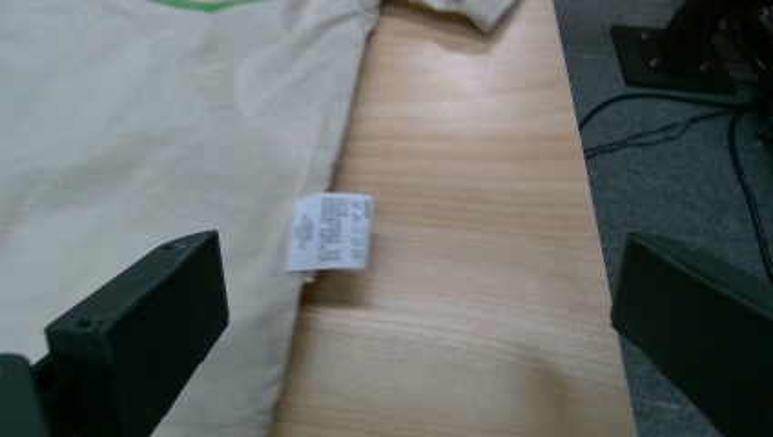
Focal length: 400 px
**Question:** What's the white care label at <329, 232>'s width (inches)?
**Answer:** 1.0

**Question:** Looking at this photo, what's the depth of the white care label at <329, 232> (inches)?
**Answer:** 4.9

